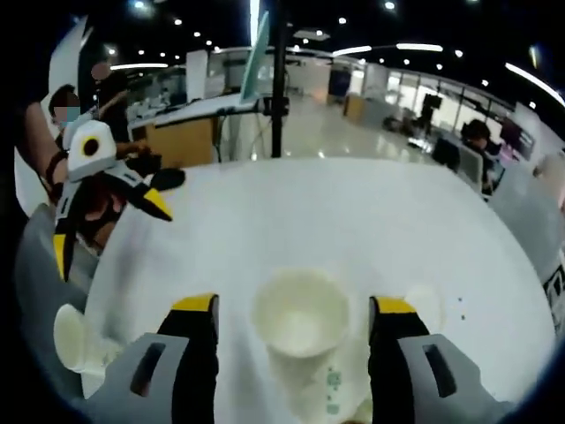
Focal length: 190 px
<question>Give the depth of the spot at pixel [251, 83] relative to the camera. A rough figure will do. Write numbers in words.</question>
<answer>Thirty-seven centimetres.</answer>
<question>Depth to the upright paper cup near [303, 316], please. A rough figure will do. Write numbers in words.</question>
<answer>Nineteen centimetres.</answer>
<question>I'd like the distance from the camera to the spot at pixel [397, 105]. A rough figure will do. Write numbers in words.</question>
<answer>Three hundred seventy-seven centimetres.</answer>
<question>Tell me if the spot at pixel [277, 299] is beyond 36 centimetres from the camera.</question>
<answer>No.</answer>
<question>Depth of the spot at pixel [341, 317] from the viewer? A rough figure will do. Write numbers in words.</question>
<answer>Nineteen centimetres.</answer>
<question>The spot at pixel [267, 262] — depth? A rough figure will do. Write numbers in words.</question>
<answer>Twenty-five centimetres.</answer>
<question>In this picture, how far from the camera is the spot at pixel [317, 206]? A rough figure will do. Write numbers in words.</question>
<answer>Thirty-five centimetres.</answer>
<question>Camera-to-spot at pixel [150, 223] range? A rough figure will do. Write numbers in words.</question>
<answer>Twenty-eight centimetres.</answer>
